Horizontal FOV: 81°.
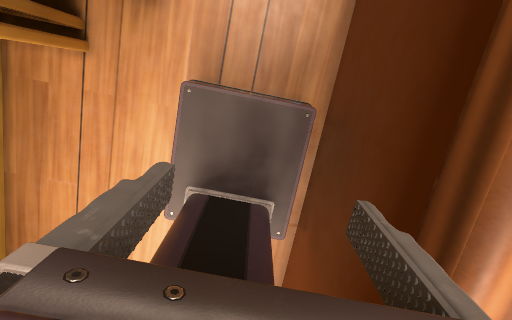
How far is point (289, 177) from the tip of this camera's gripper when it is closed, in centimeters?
72.7

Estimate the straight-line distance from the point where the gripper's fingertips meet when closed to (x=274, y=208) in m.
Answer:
0.759

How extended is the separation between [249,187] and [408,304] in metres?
0.804

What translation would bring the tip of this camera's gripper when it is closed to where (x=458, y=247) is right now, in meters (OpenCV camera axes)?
(0.178, 0.054, 0.086)

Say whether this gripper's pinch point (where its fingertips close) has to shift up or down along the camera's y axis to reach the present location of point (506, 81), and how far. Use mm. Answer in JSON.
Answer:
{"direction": "up", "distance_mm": 90}

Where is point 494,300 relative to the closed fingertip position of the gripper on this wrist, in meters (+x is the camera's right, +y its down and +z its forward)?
(0.204, 0.098, 0.077)

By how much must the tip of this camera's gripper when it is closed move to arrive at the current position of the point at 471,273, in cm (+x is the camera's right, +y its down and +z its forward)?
(18.4, 7.5, 7.8)

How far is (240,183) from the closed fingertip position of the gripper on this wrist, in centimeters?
73.0

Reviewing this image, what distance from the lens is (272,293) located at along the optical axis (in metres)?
0.070

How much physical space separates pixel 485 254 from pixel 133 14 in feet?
3.705

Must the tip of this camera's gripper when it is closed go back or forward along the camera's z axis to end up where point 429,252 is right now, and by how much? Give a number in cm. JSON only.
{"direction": "forward", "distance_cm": 11.9}

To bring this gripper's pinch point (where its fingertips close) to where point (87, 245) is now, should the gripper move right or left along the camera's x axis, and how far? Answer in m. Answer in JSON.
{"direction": "left", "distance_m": 0.055}

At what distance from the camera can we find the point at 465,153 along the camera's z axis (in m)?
0.280

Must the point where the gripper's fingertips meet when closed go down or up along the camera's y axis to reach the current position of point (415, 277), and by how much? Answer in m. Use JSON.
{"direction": "down", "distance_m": 0.020}

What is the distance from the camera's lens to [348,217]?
690 millimetres

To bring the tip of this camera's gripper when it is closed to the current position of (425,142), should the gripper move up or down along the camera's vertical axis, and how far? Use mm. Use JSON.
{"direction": "up", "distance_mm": 51}

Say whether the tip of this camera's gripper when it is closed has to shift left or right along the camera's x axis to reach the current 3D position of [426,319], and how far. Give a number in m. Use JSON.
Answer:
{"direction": "right", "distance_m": 0.037}

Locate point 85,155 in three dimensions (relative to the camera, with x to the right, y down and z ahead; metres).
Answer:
(-0.651, -0.017, 1.144)

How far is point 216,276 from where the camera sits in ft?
0.234

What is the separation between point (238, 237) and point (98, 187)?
0.754m
